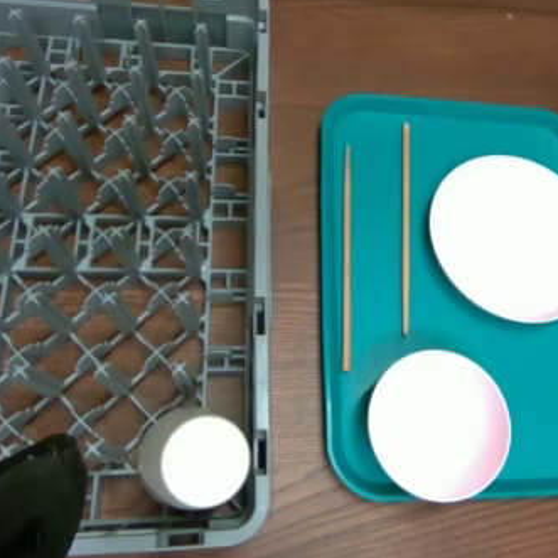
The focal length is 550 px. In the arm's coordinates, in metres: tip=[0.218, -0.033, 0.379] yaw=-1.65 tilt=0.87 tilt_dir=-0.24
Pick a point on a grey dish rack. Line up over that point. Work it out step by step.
Grey dish rack: at (41, 304)
Spot straight below the gripper: (265, 489)
Gap right in the image ≈ -0.181 m
Gap up in the image ≈ 0.134 m
Image right, in the arm's axes = (cos(yaw), sin(yaw)) = (cos(-1.65), sin(-1.65)) = (-0.079, -0.997)
Image up, in the arm's axes = (-sin(yaw), cos(yaw)) = (0.997, -0.079)
Move = gap right * image right + gap up * image up = -0.181 * (-0.079, -0.997) + 0.134 * (0.997, -0.079) = (0.148, 0.170) m
Goal = tip + move = (0.218, -0.033) + (0.148, 0.170) = (0.366, 0.137) m
Length of the move = sqrt(0.148^2 + 0.170^2) = 0.225 m
Lined up before moving (within 0.02 m)? 0.225 >= 0.02, so no
